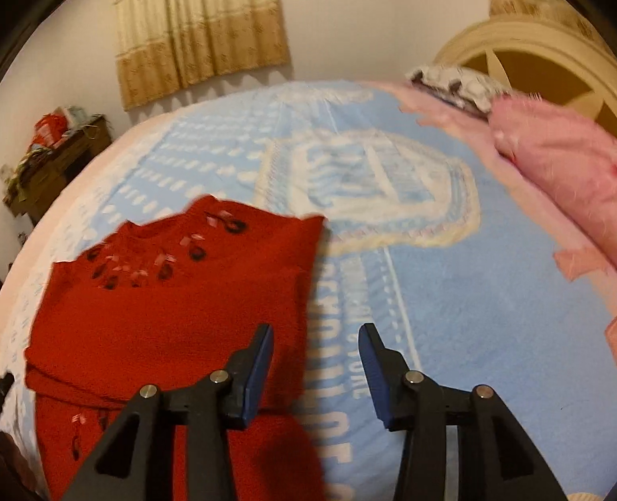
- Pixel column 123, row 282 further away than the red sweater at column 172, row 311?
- Yes
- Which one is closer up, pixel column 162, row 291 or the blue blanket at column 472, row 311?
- The blue blanket at column 472, row 311
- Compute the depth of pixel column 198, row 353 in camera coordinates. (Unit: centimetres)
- 14.8 centimetres
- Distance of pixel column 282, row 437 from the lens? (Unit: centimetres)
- 11.1 centimetres
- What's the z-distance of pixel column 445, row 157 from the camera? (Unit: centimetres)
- 35.7 centimetres
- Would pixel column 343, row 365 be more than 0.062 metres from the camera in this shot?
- Yes
